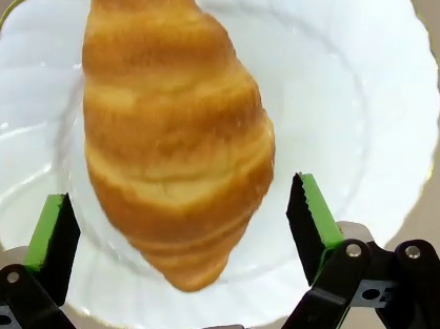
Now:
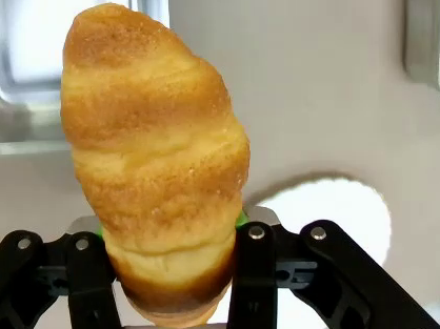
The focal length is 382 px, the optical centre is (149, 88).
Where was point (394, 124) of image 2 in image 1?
out of view
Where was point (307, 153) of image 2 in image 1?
out of view
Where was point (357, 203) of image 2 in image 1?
[379, 28]
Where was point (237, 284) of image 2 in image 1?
on the gripper
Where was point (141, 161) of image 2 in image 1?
moved
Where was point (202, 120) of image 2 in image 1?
moved
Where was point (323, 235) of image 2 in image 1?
on the gripper
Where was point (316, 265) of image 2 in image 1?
on the gripper
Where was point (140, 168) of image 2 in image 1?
moved
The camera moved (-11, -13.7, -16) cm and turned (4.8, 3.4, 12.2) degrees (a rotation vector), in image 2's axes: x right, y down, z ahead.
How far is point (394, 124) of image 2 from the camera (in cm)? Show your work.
In image 1: out of view, so can't triangulate
Depth by eye ≈ 30.3 cm
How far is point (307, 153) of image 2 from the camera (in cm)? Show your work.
In image 1: out of view, so can't triangulate
Depth by eye ≈ 29.6 cm
